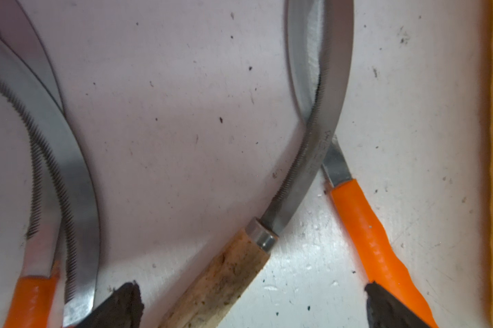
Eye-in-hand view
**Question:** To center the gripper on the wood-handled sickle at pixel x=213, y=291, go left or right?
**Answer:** left

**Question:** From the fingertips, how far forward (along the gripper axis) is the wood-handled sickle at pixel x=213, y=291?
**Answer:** 10 millimeters

